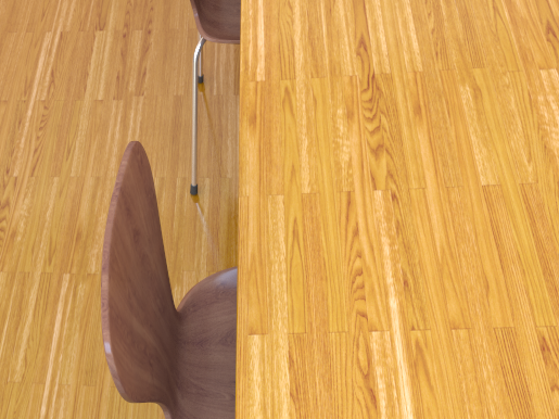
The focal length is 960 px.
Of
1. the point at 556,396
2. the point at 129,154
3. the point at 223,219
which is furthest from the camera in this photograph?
the point at 223,219

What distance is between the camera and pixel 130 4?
277 cm

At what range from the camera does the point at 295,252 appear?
127cm

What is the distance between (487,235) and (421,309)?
0.50 feet

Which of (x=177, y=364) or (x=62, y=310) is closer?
(x=177, y=364)

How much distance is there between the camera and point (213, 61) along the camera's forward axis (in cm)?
256

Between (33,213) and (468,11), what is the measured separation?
1.09m

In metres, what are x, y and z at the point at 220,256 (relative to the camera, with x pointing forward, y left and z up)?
(2.08, 0.13, -0.10)

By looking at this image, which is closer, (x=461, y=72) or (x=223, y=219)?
(x=461, y=72)

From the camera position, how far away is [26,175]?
2.29 meters

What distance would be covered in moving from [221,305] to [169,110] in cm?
103

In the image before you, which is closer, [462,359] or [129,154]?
[462,359]

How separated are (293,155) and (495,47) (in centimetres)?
39

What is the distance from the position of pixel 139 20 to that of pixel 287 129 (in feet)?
4.59

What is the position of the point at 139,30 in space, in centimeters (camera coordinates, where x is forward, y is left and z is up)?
(268, 39, 50)

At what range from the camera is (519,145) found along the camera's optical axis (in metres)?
1.39

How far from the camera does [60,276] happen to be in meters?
2.05

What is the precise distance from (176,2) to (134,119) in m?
0.51

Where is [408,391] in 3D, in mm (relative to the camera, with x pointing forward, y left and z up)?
(1116, -147, -208)

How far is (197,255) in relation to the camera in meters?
2.08

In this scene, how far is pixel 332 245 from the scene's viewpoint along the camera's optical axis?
128 cm

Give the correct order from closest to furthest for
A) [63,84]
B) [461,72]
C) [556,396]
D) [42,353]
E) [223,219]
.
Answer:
1. [556,396]
2. [461,72]
3. [42,353]
4. [223,219]
5. [63,84]

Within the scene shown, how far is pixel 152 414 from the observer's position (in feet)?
5.92
